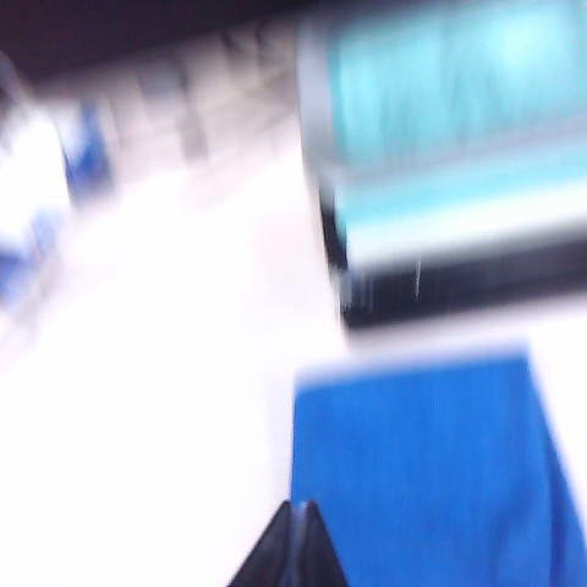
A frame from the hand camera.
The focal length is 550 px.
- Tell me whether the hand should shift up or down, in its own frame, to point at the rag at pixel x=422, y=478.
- down
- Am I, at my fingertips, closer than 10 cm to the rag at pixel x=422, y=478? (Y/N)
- N
